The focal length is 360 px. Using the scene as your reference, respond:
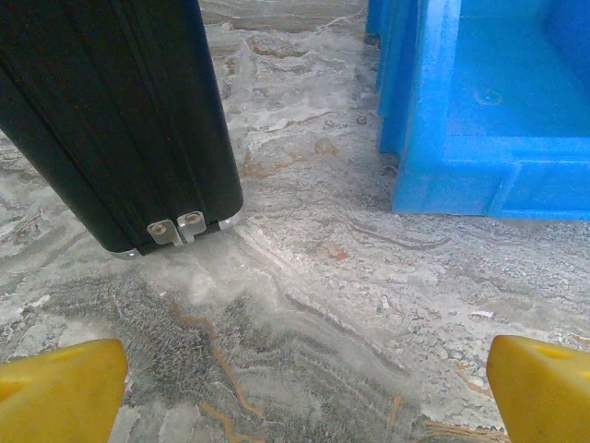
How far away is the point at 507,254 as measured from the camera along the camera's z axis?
0.17 meters

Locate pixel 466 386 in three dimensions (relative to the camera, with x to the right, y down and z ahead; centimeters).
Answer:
(6.4, 6.2, 13.7)

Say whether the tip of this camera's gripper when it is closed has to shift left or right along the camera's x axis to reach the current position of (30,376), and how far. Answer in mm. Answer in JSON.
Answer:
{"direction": "left", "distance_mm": 54}

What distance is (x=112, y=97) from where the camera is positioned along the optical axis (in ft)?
0.34

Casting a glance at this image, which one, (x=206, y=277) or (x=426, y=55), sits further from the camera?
(x=206, y=277)

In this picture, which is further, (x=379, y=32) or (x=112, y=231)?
(x=379, y=32)

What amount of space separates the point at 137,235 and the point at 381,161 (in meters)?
0.14

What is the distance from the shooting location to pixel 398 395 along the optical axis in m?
0.14

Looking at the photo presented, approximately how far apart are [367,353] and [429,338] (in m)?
0.03

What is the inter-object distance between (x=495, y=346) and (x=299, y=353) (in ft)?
0.26

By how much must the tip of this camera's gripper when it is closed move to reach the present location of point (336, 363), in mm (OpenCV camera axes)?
(14, 21, 51)

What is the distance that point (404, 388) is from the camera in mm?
137

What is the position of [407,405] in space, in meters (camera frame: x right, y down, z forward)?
(0.040, 0.068, 0.134)

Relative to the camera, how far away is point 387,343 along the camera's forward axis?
0.15m

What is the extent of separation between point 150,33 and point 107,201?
65 millimetres

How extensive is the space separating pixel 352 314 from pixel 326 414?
0.134ft

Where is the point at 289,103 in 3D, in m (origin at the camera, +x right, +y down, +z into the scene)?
(-0.007, -0.080, 0.243)

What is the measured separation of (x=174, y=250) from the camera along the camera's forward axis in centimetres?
17.7

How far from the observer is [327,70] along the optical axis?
0.870ft

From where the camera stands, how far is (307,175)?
0.668 feet

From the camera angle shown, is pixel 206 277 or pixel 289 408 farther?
pixel 206 277

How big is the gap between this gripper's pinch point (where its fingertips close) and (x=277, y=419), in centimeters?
5.5

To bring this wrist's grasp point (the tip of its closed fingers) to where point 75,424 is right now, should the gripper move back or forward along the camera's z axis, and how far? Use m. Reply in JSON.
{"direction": "back", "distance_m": 0.019}

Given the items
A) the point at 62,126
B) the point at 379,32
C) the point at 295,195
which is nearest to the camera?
the point at 62,126

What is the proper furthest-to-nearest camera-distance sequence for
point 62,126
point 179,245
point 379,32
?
point 379,32, point 179,245, point 62,126

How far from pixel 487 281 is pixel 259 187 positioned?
4.80 inches

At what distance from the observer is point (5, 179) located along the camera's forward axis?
0.693ft
